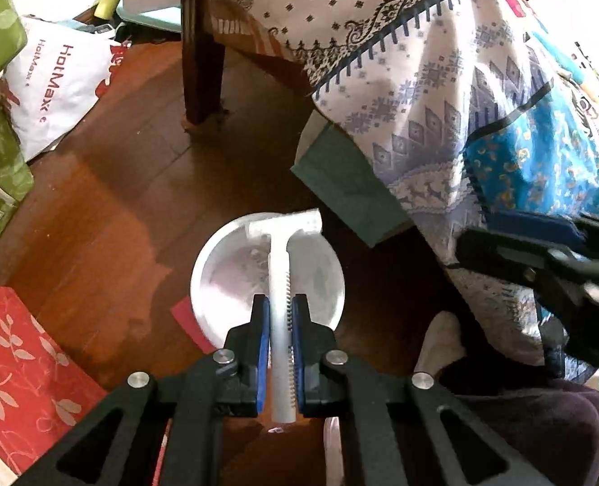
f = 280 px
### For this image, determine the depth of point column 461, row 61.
5.2 inches

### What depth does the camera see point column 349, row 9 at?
5.6 inches

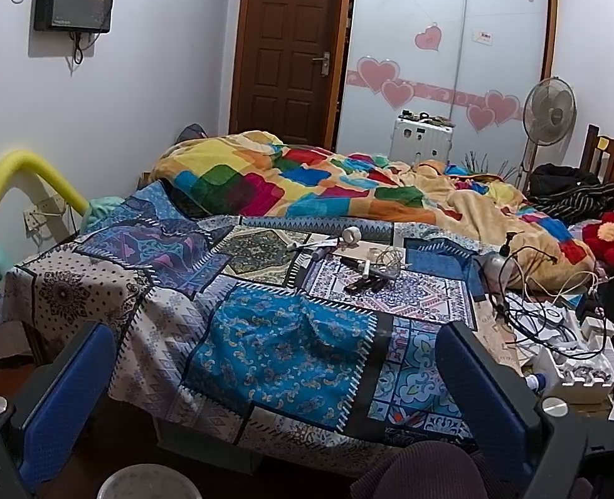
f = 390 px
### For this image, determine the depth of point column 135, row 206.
34.9 inches

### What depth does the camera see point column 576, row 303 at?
35.0 inches

